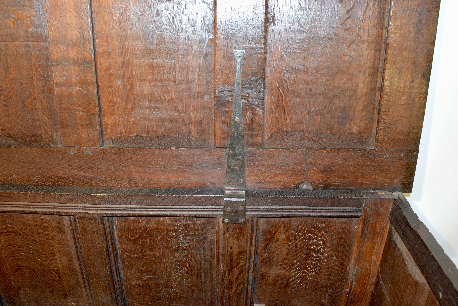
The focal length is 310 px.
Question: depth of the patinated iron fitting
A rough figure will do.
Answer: I'd say 65 centimeters.

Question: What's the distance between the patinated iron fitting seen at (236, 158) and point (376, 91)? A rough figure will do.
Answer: ~31 centimeters

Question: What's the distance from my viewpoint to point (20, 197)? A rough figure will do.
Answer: It's 68 centimeters away.

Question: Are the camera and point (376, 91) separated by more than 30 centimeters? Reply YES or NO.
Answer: YES

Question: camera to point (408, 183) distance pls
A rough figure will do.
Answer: 67 centimeters or so.

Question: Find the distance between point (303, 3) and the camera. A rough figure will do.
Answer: That's 59 centimeters.

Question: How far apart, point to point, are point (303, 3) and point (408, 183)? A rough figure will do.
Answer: About 42 centimeters.

